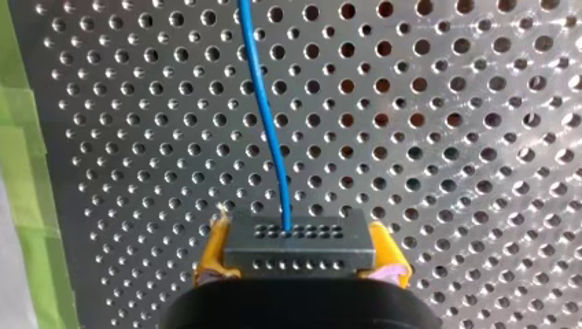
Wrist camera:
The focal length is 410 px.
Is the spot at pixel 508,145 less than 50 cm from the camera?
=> yes
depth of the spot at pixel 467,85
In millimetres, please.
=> 228 mm
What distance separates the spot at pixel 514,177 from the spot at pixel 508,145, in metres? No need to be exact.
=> 0.02 m
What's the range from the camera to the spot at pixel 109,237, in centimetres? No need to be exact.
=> 31 cm
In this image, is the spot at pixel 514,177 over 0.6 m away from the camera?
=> no
